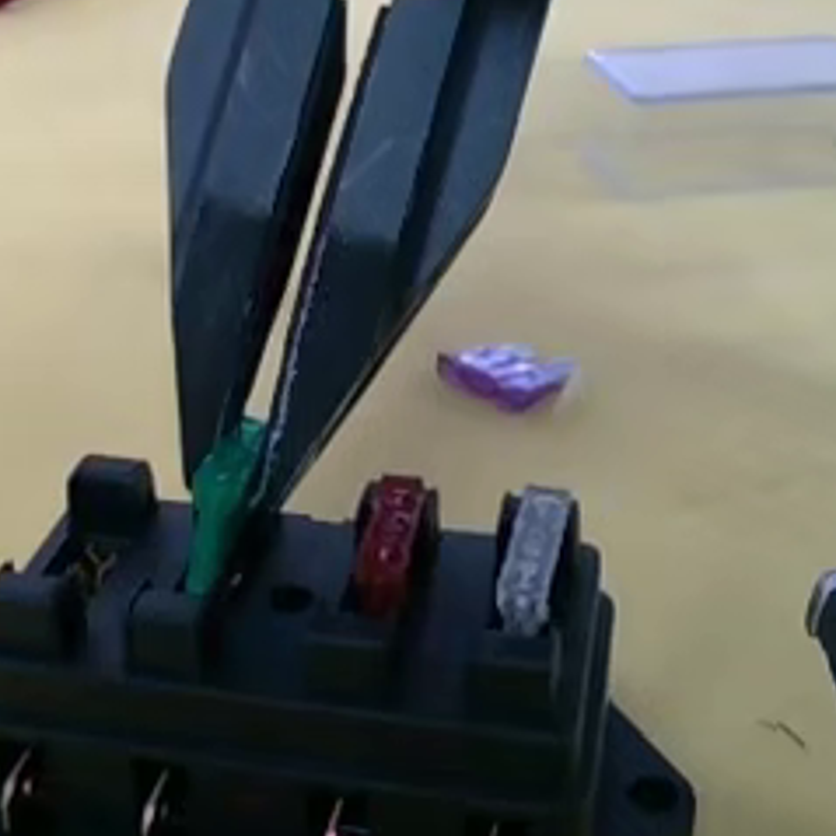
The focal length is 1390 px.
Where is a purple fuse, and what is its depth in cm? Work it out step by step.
Position in the image: (508, 372)
Edges: (443, 354), (559, 392)
Span in the image = sqrt((559 - 443)^2 + (392 - 354)^2) = 122 px
Physical span: about 2.1 cm
Depth = focal length * physical span / span in the image = 1390 * 2.1 / 122 = 23.9 cm
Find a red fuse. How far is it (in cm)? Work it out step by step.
Position in the image: (400, 494)
Edges: (377, 618), (400, 476)
Span in the image = sqrt((400 - 377)^2 + (618 - 476)^2) = 144 px
Physical span: about 1.5 cm
Depth = focal length * physical span / span in the image = 1390 * 1.5 / 144 = 14.5 cm
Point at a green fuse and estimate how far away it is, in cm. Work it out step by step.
Position in the image: (229, 473)
Edges: (195, 594), (236, 431)
Span in the image = sqrt((236 - 195)^2 + (594 - 431)^2) = 168 px
Physical span: about 1.8 cm
Depth = focal length * physical span / span in the image = 1390 * 1.8 / 168 = 14.9 cm
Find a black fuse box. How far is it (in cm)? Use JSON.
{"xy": [274, 781], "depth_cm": 13.8}
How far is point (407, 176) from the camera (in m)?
0.134
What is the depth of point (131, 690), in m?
0.141
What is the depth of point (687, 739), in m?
0.169
